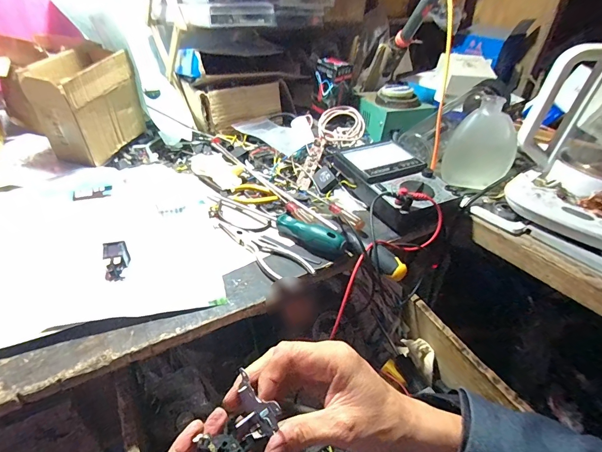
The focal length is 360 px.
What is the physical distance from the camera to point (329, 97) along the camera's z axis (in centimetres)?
68.3

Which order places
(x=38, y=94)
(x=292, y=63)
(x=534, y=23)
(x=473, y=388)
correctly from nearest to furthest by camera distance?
(x=473, y=388) < (x=38, y=94) < (x=292, y=63) < (x=534, y=23)

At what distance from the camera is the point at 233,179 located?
545 mm

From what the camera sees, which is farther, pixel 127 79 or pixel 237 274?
pixel 127 79

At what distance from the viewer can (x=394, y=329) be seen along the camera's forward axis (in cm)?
52.0

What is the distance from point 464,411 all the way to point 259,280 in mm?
225

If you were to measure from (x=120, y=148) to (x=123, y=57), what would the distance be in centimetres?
15.0

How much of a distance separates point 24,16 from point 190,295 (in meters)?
0.685

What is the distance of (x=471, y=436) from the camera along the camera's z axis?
0.956 ft

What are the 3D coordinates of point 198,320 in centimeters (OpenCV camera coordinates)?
(-10.5, 9.6, 35.4)

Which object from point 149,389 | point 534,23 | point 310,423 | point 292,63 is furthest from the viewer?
point 534,23

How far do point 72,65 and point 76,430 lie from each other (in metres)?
0.541

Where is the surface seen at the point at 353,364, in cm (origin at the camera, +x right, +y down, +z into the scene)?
(4.0, 10.9, 28.5)

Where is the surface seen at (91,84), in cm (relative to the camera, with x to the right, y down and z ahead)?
(-32.0, -21.6, 51.6)

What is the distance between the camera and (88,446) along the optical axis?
1.305 feet

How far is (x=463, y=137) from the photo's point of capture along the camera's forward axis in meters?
0.554

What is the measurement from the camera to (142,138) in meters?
0.663

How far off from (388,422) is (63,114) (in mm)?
578

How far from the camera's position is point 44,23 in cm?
66.4

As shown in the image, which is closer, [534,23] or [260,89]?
[260,89]

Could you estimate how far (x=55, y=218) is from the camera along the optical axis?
459 millimetres

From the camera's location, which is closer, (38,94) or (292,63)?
(38,94)

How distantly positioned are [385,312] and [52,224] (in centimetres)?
47.5
